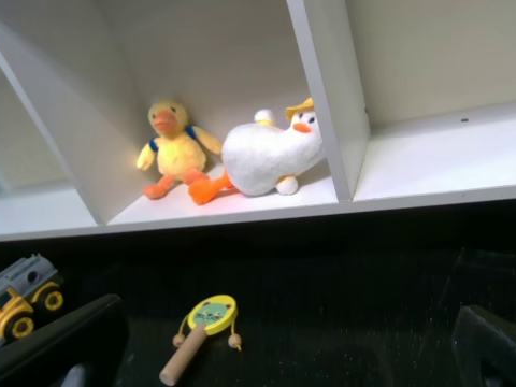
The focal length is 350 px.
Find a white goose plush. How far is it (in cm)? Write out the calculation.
Location: (270, 156)
Edges: (245, 123), (263, 193)
Apparent span = sqrt((263 - 245)^2 + (193 - 123)^2) = 72 px
True span: about 7.6 cm
Depth = focal length * true span / apparent span = 350 * 7.6 / 72 = 36.9 cm
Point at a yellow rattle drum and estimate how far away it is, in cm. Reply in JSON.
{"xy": [202, 329], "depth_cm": 32.9}
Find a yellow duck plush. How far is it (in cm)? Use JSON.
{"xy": [172, 145], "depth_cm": 46.8}
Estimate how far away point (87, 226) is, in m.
0.445
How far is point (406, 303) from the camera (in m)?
0.308
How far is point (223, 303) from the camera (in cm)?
35.5
